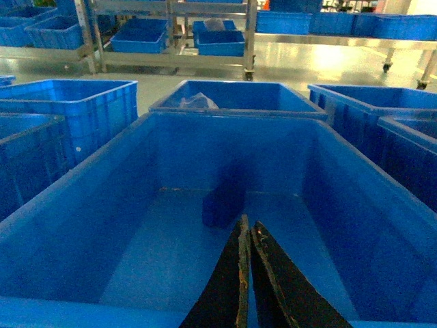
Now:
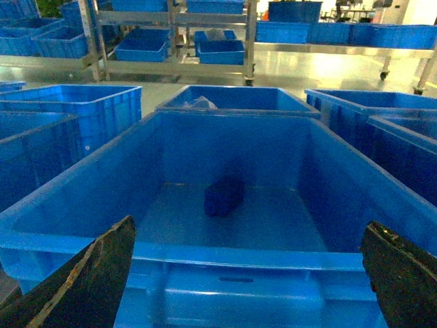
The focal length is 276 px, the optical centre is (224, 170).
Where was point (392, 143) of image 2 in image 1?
[406, 149]
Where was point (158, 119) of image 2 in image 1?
[152, 122]
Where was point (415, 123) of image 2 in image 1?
[429, 126]
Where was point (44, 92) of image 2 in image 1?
[33, 88]
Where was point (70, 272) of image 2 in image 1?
on the gripper
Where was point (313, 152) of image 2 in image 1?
[320, 157]
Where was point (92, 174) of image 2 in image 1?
[72, 195]
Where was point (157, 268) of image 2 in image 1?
out of view
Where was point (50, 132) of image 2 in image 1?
[33, 137]
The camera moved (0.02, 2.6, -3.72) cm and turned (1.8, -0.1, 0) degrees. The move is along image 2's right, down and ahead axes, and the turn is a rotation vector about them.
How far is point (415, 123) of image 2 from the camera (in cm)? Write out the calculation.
Match in image 1: (429, 126)
Lens distortion: small
Without the rotation = (429, 126) rotated by (-1.8, 0.1, 0) degrees = (429, 135)
Shift in x = 429 − 415 = 14 px
Pixels from centre = 429 − 224 = 205 px
Depth = (focal length × move right − pixels from centre × move ahead) / shift = (276 × 0.02 − 205 × (-3.72)) / 14 = (5.52 − (-762.6)) / 14 = 768.12 / 14 = 54.9 cm
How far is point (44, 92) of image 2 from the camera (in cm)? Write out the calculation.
Match in image 1: (33, 88)
Lens distortion: small
Without the rotation = (33, 88) rotated by (-1.8, 0.1, 0) degrees = (35, 97)
Shift in x = 35 − 44 = -9 px, too small to triangulate
Depth ≈ 90.0 cm
